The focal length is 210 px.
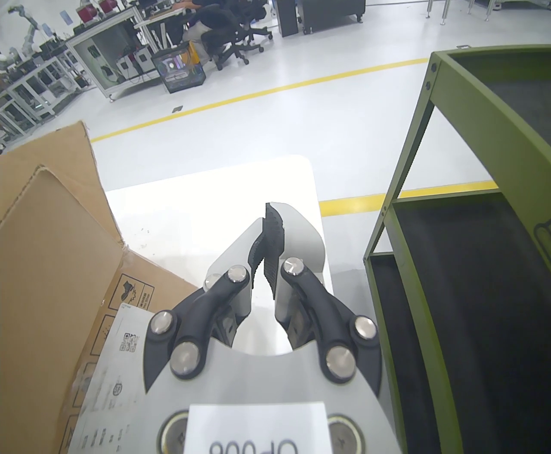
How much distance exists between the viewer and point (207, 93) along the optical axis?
7.464 feet

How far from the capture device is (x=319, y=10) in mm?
2375

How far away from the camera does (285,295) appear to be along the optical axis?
0.089 m

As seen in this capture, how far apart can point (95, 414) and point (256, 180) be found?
1.293 ft

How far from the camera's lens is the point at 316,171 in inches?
49.14

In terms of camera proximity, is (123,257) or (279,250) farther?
(123,257)

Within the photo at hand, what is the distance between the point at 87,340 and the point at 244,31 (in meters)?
3.425

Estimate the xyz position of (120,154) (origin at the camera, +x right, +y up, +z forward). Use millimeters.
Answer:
(-1434, 682, 2014)

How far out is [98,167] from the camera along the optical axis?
1.989m

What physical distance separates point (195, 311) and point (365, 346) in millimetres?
58

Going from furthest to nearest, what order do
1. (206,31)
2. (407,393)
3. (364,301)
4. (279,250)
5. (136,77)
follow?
(136,77) → (206,31) → (364,301) → (407,393) → (279,250)

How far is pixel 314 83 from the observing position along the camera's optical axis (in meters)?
1.834

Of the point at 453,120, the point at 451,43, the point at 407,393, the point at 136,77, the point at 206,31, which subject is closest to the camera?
the point at 453,120

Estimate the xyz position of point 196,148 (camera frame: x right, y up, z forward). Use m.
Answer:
(-0.572, 0.617, 1.716)

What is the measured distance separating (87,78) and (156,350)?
5951mm

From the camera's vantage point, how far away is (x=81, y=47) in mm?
2578

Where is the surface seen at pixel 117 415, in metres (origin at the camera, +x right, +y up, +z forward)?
(-0.133, -0.175, 0.175)

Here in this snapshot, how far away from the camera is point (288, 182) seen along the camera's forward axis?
1.360 ft

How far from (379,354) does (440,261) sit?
512 mm

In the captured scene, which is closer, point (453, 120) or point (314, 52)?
point (453, 120)

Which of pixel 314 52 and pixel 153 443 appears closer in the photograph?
pixel 153 443

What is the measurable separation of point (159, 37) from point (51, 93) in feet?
9.435

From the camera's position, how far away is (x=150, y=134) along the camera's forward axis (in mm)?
2078
